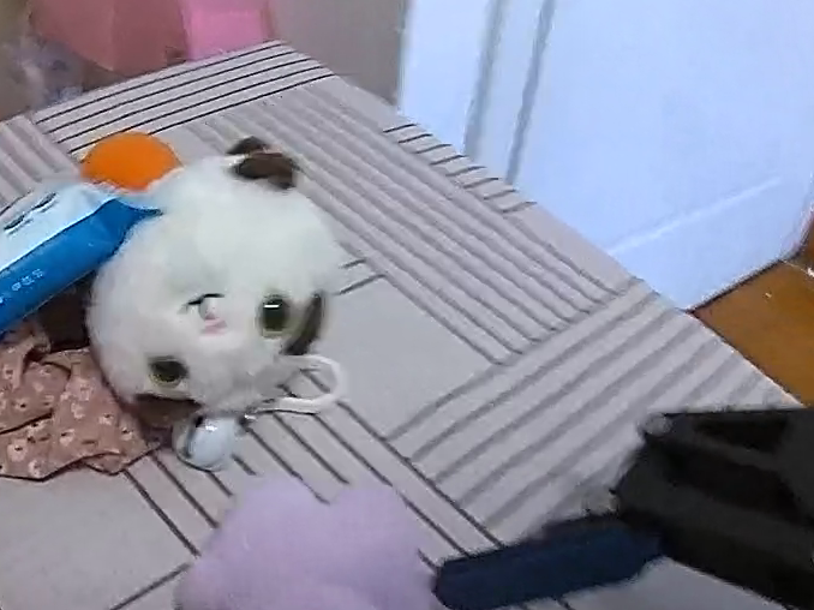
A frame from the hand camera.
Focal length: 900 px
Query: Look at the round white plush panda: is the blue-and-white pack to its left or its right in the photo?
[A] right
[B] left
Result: [B] left
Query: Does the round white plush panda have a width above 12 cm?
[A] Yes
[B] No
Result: [B] No
